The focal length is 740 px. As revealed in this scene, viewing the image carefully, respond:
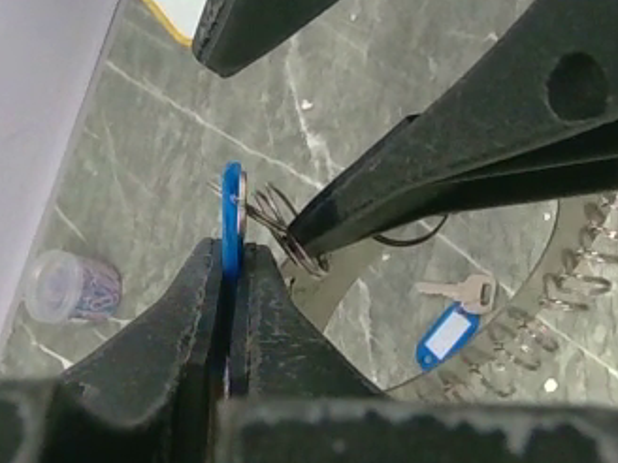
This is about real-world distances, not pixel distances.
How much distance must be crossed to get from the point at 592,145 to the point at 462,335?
1.158ft

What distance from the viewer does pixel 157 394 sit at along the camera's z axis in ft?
0.25

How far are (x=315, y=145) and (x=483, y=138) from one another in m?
0.45

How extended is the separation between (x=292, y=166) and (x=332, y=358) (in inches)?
18.70

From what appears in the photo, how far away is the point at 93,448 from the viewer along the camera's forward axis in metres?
0.04

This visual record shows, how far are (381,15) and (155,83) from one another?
22.9 cm

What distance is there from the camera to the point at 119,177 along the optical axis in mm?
659

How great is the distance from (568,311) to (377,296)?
4.79 inches

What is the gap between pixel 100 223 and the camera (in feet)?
2.16

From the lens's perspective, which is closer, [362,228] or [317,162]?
[362,228]

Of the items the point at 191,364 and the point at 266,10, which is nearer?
the point at 191,364

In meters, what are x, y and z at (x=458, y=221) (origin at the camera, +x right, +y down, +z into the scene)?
(0.095, -0.007, 0.479)

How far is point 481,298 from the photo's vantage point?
0.46 meters

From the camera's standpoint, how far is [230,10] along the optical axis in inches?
5.83

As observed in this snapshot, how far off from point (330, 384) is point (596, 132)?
0.07 meters

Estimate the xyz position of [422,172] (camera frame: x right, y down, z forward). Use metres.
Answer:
(0.017, -0.009, 0.115)

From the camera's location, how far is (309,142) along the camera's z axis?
0.56 meters

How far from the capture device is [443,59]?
511 millimetres

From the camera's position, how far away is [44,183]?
0.72 meters

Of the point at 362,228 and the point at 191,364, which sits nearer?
the point at 191,364

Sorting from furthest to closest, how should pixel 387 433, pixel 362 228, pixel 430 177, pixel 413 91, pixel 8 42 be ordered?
1. pixel 8 42
2. pixel 413 91
3. pixel 362 228
4. pixel 430 177
5. pixel 387 433

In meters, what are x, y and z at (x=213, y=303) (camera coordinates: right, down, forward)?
(-0.014, 0.010, 0.107)

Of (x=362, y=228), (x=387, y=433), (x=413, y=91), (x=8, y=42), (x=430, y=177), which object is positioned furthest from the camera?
(x=8, y=42)
